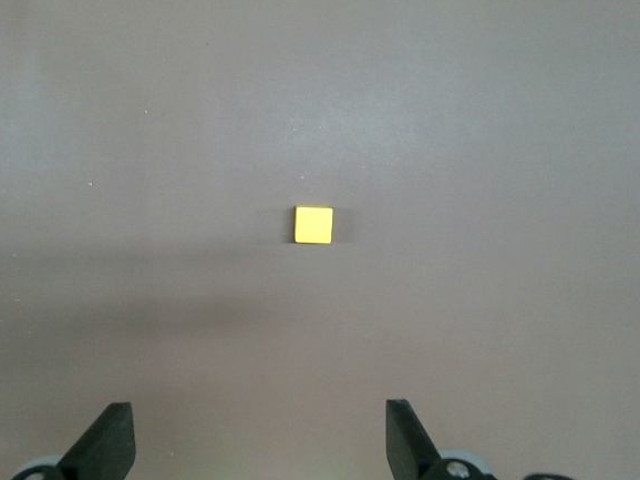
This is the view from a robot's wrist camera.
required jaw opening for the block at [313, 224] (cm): 5.5
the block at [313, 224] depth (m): 0.615
